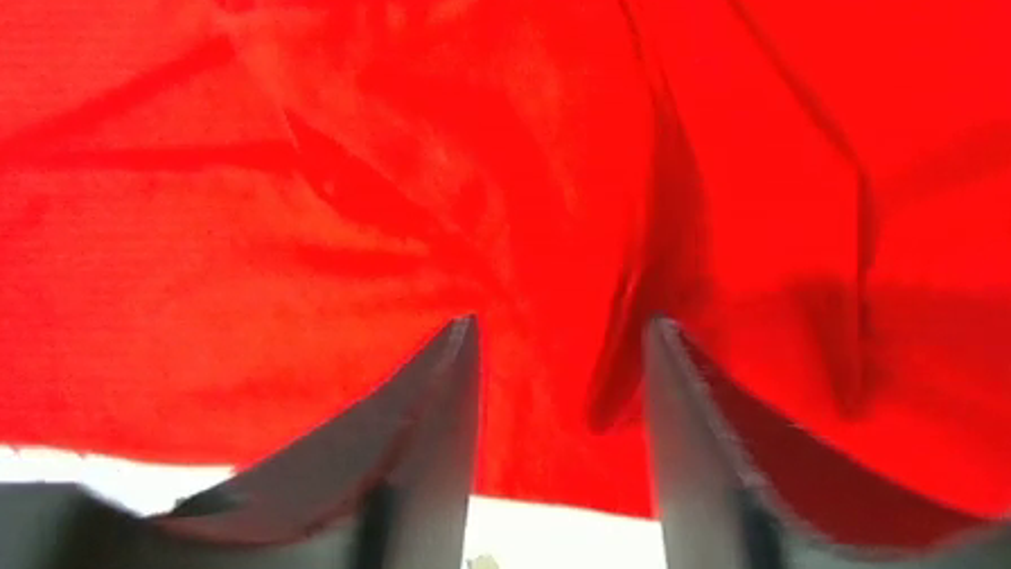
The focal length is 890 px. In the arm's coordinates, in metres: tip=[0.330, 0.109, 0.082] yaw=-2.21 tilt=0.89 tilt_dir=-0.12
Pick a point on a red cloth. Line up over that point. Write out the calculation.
Red cloth: at (818, 21)
Going straight down, the gripper lands at: (713, 278)
Offset right in the image ≈ 0.023 m
Offset up in the image ≈ 0.057 m
Image right, in the arm's axes = (cos(yaw), sin(yaw)) = (cos(-2.21), sin(-2.21)) = (-0.597, -0.803)
Image up, in the arm's axes = (-sin(yaw), cos(yaw)) = (0.803, -0.597)
Move = offset right * image right + offset up * image up = 0.023 * (-0.597, -0.803) + 0.057 * (0.803, -0.597) = (0.032, -0.052) m
New position = tip + move = (0.330, 0.109) + (0.032, -0.052) = (0.362, 0.057) m
Distance to move = sqrt(0.032^2 + (-0.052)^2) = 0.061 m
Lined up before moving (within 0.02 m)? 0.061 >= 0.02, so no
